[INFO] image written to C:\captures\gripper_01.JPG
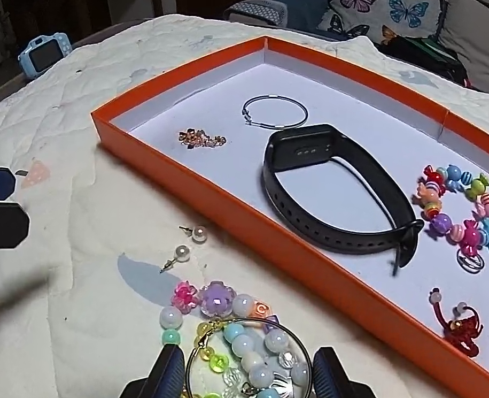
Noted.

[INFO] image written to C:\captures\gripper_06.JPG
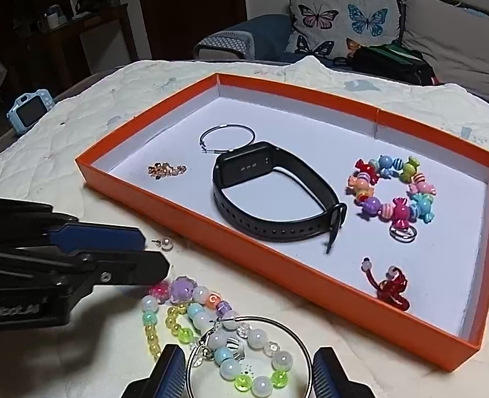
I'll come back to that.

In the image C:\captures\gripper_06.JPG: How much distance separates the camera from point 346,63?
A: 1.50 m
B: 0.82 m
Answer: A
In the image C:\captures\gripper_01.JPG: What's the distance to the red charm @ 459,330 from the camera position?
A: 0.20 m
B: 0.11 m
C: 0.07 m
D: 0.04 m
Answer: B
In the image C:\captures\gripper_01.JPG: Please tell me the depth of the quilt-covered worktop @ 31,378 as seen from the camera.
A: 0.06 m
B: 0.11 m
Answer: B
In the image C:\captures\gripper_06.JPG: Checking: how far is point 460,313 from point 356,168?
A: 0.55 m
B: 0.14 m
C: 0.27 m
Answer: B
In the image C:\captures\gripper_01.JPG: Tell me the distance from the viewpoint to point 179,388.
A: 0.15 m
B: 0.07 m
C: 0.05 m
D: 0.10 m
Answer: D
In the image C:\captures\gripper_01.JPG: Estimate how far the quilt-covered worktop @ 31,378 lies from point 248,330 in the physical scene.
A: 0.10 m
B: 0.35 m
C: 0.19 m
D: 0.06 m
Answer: A
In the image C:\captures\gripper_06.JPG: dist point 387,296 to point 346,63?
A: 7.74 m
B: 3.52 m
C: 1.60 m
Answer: C
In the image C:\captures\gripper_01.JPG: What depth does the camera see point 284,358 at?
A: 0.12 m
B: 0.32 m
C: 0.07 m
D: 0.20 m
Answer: A
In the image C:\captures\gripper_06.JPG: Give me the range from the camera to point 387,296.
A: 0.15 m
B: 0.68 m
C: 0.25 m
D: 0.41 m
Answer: A
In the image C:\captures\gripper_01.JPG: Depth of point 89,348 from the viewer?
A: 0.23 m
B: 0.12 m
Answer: B
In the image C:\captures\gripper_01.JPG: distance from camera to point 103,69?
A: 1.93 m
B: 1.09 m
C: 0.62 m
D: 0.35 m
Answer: D
